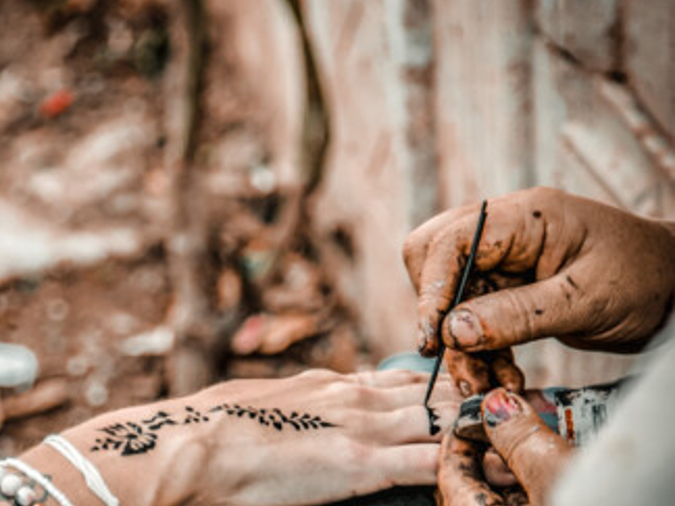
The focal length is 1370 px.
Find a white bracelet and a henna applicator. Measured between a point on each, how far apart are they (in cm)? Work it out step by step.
White bracelet: at (101, 494), depth ≈ 67.3 cm
Henna applicator: at (453, 307), depth ≈ 69.3 cm
Offset in the image plane ≈ 19.9 cm
Depth offset = 69.3 − 67.3 = 2.0 cm
Distance = √(offset in the image plane² + depth offset²) = √(19.9² + 2.0²) = 20.0 cm
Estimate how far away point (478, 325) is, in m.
0.667
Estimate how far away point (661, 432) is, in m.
0.428
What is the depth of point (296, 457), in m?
0.723
